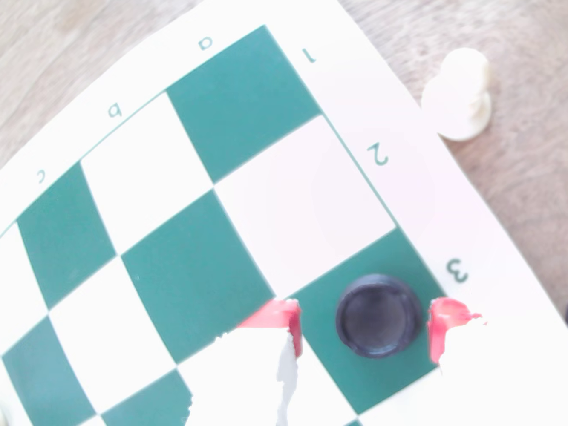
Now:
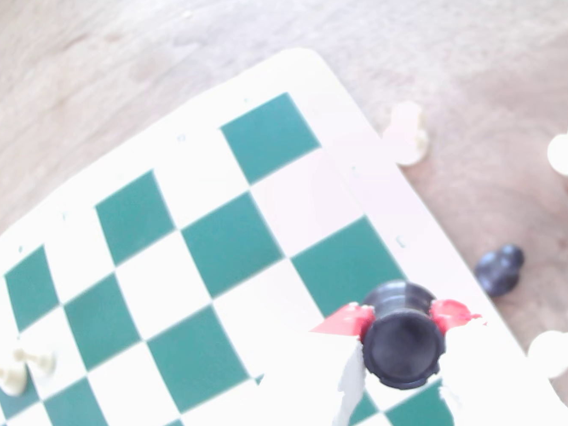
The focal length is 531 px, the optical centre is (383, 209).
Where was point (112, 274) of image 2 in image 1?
[46, 320]
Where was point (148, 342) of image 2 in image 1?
[103, 416]
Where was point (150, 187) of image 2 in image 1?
[79, 189]
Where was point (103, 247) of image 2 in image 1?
[32, 281]
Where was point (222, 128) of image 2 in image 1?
[170, 89]
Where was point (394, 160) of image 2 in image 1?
[437, 132]
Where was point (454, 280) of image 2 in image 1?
[536, 328]
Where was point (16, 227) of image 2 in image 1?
out of view
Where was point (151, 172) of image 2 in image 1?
[78, 166]
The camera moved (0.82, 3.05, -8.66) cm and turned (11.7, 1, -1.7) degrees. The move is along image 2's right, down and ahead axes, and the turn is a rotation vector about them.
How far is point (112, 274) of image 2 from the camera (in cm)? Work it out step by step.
Same point in image 1: (46, 320)
Lens distortion: too large to triangulate
Estimated depth: about 21.2 cm
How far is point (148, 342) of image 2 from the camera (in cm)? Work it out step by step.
Same point in image 1: (103, 416)
Lens distortion: too large to triangulate
Estimated depth: about 20.1 cm
